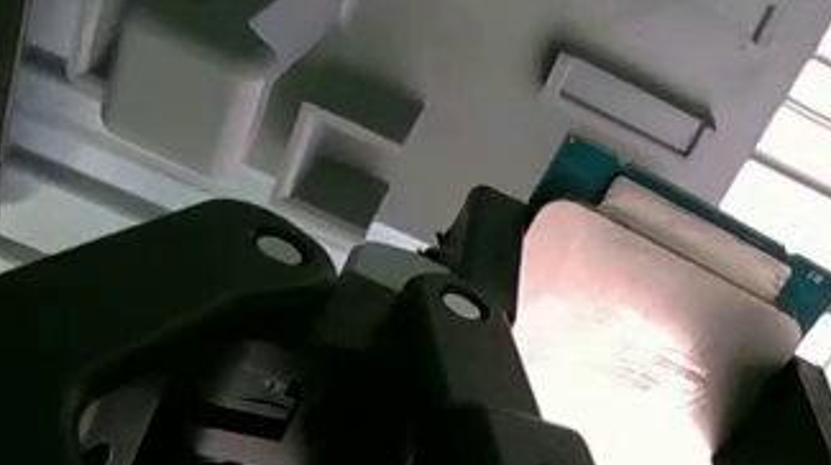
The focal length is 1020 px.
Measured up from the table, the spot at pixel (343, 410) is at 0.255m.
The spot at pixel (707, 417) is 0.218m above the table.
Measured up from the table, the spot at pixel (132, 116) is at 0.140m.
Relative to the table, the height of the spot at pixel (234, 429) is 0.259m.
